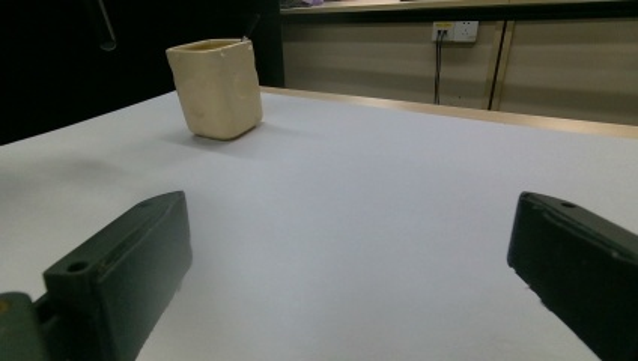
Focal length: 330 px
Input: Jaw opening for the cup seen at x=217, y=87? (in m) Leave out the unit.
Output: 0.098
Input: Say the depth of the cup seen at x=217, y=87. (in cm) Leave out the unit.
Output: 36.9
